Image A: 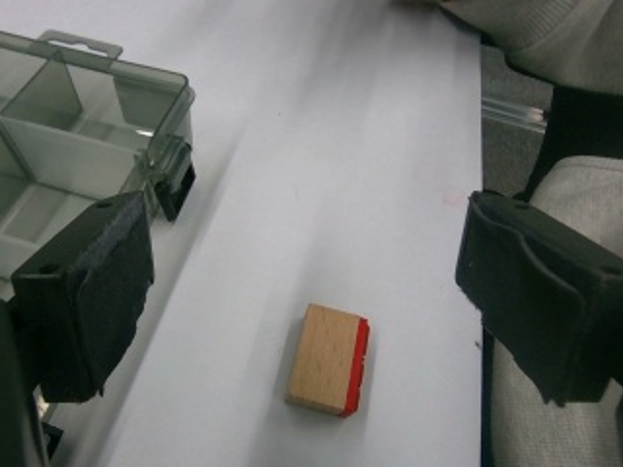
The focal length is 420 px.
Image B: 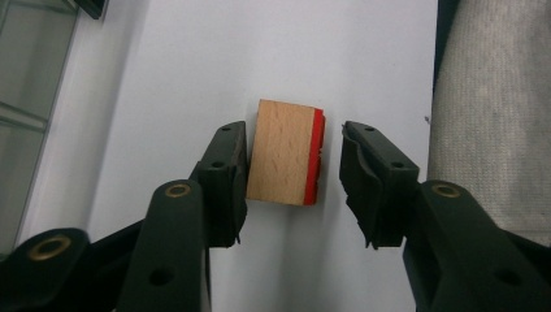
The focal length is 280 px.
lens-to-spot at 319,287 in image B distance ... 109 millimetres
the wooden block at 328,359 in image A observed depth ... 154 millimetres
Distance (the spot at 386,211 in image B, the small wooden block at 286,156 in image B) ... 39 millimetres
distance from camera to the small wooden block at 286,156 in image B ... 100 millimetres
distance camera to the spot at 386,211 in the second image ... 73 millimetres
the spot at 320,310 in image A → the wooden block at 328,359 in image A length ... 19 millimetres
